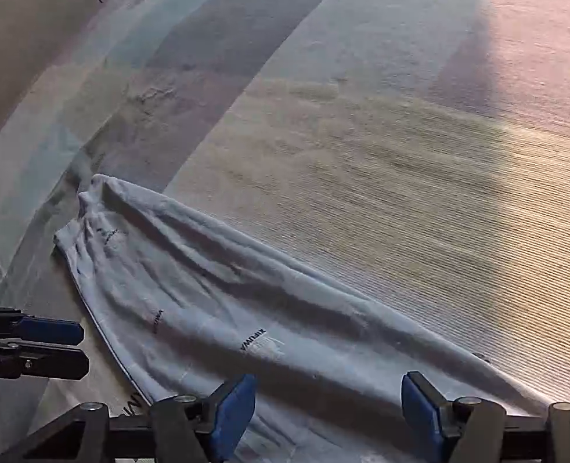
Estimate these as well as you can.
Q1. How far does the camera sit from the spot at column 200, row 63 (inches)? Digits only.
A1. 17.8

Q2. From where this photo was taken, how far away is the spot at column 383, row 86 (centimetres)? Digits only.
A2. 29.8

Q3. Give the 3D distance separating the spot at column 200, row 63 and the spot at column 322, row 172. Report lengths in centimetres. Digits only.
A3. 25.4

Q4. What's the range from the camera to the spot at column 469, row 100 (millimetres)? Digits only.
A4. 258

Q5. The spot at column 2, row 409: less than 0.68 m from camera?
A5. yes

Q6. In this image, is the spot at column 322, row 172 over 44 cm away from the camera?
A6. no

